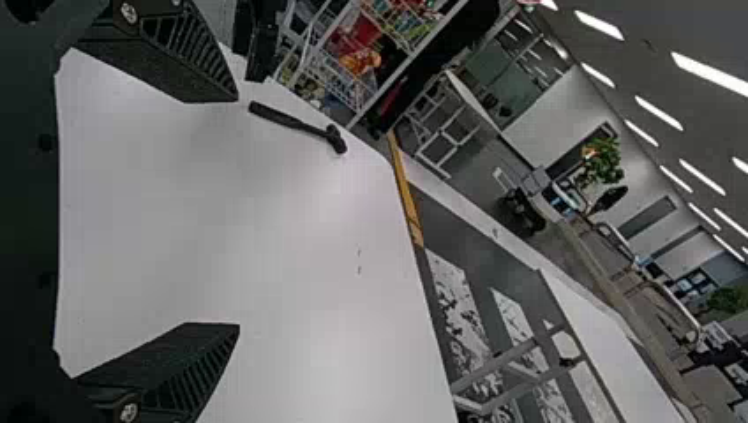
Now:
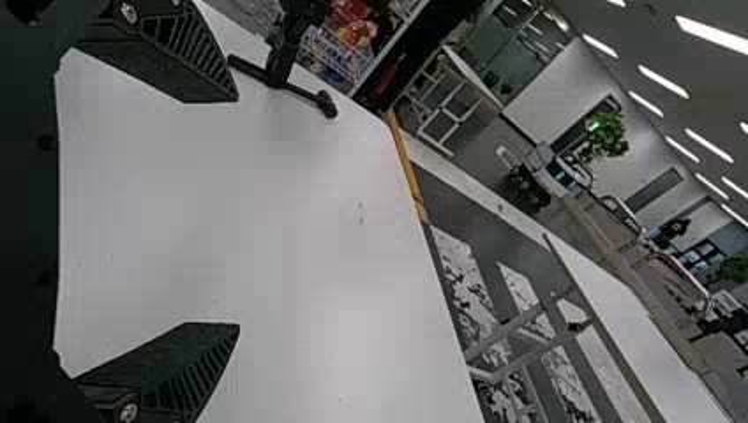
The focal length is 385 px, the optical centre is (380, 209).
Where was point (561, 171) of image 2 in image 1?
[557, 197]
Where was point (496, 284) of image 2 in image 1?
[489, 311]
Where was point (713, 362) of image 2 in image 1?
[703, 395]
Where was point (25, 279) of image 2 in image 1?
on the gripper
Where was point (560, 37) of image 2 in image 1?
[559, 64]
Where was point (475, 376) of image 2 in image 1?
[464, 406]
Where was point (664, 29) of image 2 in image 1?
[659, 63]
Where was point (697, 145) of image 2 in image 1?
[691, 176]
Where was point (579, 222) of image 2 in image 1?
[574, 249]
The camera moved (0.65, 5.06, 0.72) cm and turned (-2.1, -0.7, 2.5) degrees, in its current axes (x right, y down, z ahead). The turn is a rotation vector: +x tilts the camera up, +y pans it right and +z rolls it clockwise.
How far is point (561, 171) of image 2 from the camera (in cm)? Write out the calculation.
Same point in image 1: (557, 197)
Lens distortion: small
With the camera's turn undone = (557, 197) rotated by (2.1, 0.7, -2.5) degrees = (562, 175)
Shift in y = 175 − 171 = 4 px, too small to triangulate
Depth ≈ 493.3 cm
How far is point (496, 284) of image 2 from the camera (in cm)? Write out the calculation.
Same point in image 1: (489, 311)
Lens distortion: small
With the camera's turn undone = (489, 311) rotated by (2.1, 0.7, -2.5) degrees = (497, 291)
Shift in y = 291 − 284 = 7 px, too small to triangulate
Depth ≈ 262.9 cm
